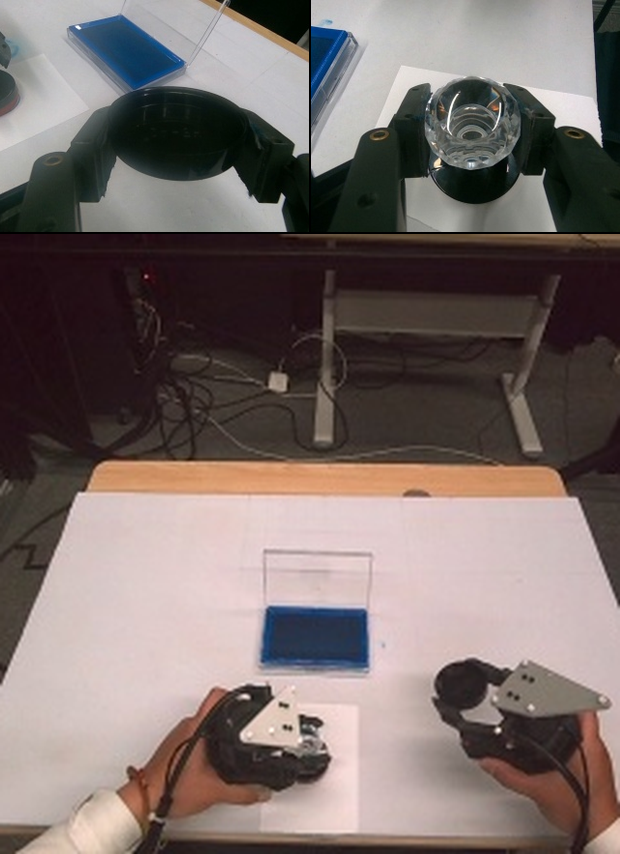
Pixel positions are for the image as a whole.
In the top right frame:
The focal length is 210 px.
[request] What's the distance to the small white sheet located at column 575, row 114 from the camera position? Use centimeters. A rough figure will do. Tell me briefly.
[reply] 14 cm, roughly.
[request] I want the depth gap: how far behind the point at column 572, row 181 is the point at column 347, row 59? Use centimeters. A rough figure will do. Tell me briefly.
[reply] Roughly 10 cm.
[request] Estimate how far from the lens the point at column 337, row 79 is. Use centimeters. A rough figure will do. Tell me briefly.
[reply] Somewhere near 15 cm.
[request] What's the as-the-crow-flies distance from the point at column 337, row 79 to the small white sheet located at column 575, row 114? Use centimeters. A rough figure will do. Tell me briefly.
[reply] About 17 cm, straight-line.
